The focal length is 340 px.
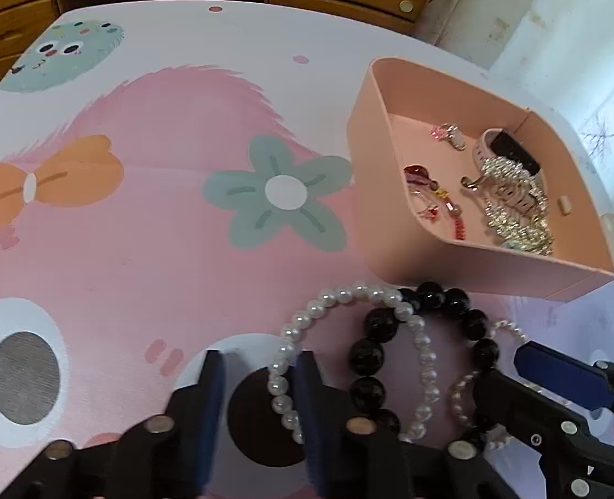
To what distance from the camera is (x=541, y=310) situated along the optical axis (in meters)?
0.179

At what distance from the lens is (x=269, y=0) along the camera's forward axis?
0.582 metres

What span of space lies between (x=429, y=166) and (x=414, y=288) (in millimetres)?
87

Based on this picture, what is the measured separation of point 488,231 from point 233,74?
19.2 cm

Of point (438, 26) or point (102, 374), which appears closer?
point (102, 374)

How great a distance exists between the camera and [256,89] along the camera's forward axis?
0.198 meters

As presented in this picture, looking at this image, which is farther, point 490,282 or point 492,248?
point 490,282

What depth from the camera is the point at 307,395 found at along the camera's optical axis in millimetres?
91

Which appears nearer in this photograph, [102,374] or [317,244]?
[102,374]

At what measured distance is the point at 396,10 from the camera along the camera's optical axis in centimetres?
59.5

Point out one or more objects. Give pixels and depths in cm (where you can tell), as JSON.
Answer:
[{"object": "pearl bracelet", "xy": [365, 292]}, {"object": "worktop", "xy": [145, 262], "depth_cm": 13.2}]

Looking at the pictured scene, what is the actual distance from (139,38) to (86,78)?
0.061 m

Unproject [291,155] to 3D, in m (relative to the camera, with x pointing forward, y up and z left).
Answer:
(0.178, 0.051, 0.008)

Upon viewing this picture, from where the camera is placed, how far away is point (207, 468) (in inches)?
2.52

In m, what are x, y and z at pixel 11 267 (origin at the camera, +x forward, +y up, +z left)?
(0.113, -0.005, 0.138)

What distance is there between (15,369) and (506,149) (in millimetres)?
329

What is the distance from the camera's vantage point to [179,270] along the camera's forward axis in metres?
0.135

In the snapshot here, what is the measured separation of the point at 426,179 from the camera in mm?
179
